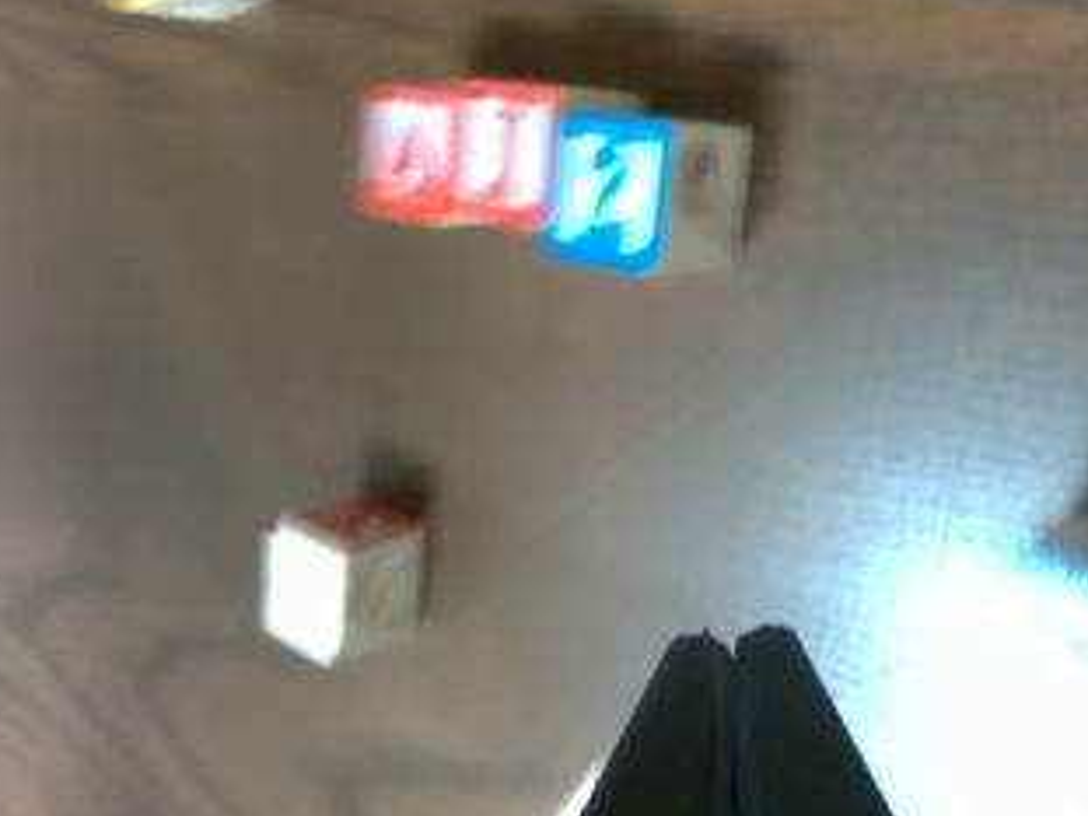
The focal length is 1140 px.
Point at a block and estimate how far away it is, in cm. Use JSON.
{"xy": [344, 551], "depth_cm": 30.2}
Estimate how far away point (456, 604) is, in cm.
32.1
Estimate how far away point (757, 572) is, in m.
0.26
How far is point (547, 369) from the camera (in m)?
0.29
